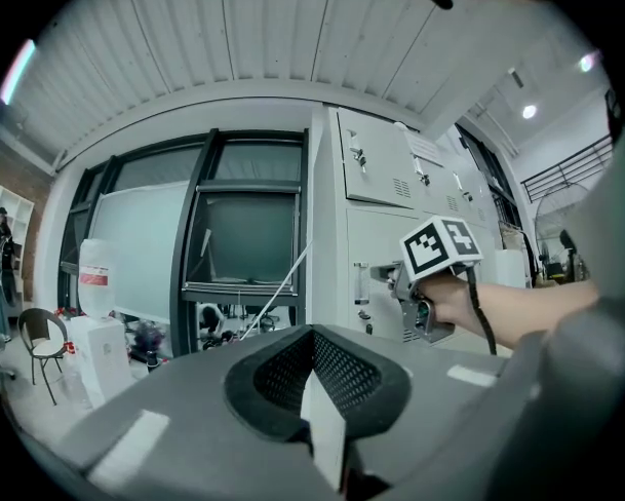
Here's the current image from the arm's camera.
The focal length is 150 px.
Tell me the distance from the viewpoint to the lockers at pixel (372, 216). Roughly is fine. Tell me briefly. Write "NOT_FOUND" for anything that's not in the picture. The lockers at pixel (372, 216) is at a depth of 42 cm.
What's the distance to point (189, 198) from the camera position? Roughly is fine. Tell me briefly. The camera is separated from point (189, 198) by 100 cm.
